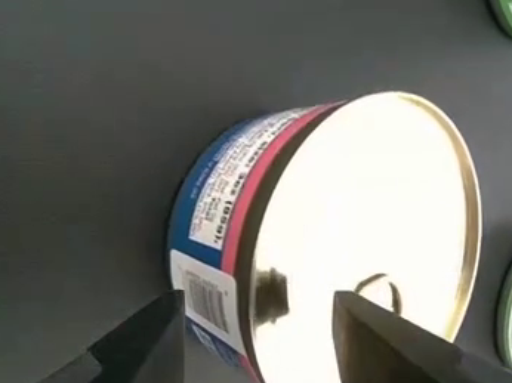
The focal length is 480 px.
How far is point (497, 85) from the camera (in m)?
0.219
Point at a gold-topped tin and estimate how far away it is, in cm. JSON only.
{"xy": [349, 261], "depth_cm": 11.7}
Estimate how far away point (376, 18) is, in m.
0.169
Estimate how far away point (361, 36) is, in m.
0.167
